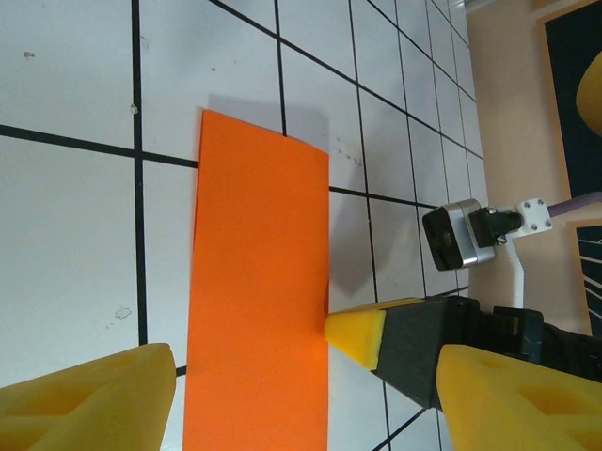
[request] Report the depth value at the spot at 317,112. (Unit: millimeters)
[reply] about 277 millimeters
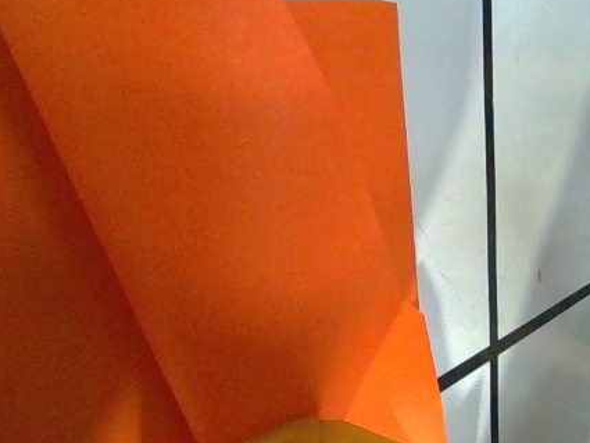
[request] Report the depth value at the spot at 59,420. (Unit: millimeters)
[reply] about 66 millimeters
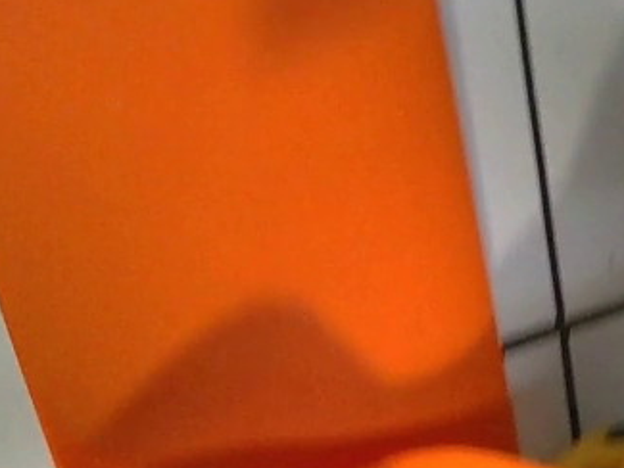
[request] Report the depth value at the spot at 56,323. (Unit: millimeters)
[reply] about 123 millimeters
